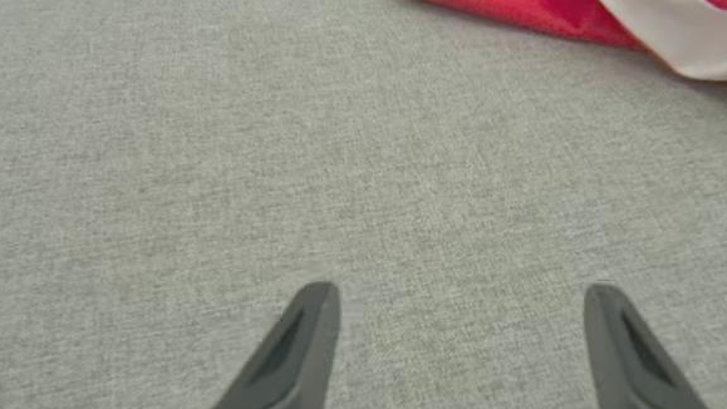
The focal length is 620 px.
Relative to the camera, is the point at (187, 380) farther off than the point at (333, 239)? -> no
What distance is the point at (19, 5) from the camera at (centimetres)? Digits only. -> 29.3
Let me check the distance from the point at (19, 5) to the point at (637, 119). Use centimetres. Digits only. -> 26.4
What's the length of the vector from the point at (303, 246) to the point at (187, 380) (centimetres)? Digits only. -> 4.6
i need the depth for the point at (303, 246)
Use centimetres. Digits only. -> 16.7
